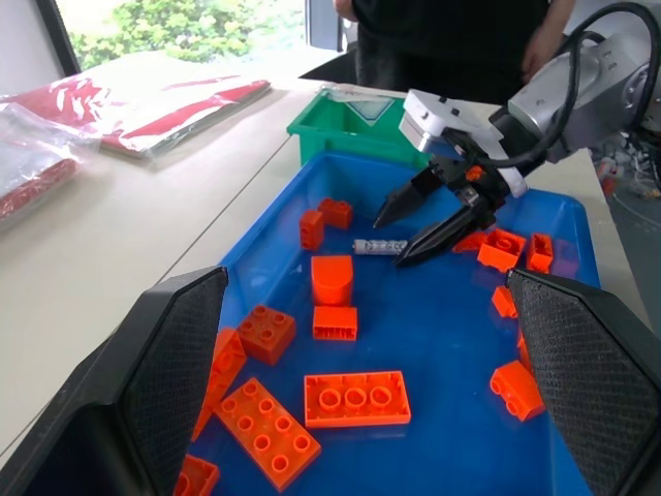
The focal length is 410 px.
1. Which one is less deep in the scene, the spot at pixel 391,208 or the spot at pixel 570,328? Use a full sentence.
The nearer to the camera, of the spot at pixel 391,208 and the spot at pixel 570,328, is the spot at pixel 570,328.
2. Which one is less deep in the scene, the spot at pixel 23,145 or the spot at pixel 41,24? Use a full sentence.
The nearer to the camera, of the spot at pixel 23,145 and the spot at pixel 41,24, is the spot at pixel 23,145.
3. Which one is less deep in the scene, the spot at pixel 625,462 or the spot at pixel 462,163? Use a full sentence.
The nearer to the camera, of the spot at pixel 625,462 and the spot at pixel 462,163, is the spot at pixel 625,462.
4. Tell me how far into the scene the spot at pixel 355,214 sits, measured from the camera. Roughly is fine. Use a full sentence.
The range from the camera to the spot at pixel 355,214 is 39 cm.
5. From the spot at pixel 23,145, how far is the spot at pixel 462,163? Roughly is fine. Use a full sentence.
The spot at pixel 462,163 lies at a distance from the spot at pixel 23,145 of about 45 cm.
6. Measure how far the spot at pixel 355,214 and the spot at pixel 391,208 are from each other. Roughly is fine. Use a full sentence.
From the spot at pixel 355,214 to the spot at pixel 391,208 it is 6 cm.
